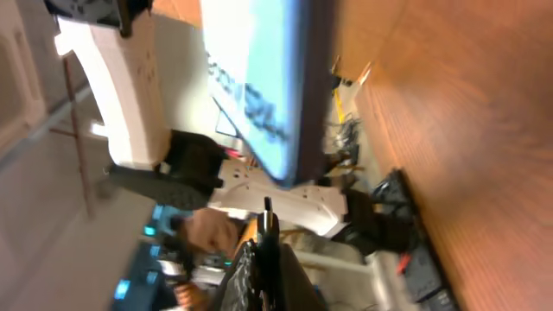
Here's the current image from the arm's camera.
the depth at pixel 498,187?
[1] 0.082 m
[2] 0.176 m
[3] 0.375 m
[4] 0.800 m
3
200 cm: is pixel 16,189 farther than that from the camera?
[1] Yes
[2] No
1
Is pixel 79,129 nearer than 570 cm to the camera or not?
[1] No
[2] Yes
2
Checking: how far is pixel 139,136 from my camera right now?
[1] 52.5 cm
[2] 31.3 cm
2
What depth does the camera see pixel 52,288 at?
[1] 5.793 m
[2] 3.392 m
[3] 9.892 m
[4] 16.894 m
2
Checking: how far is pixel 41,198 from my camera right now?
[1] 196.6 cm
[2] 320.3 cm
2
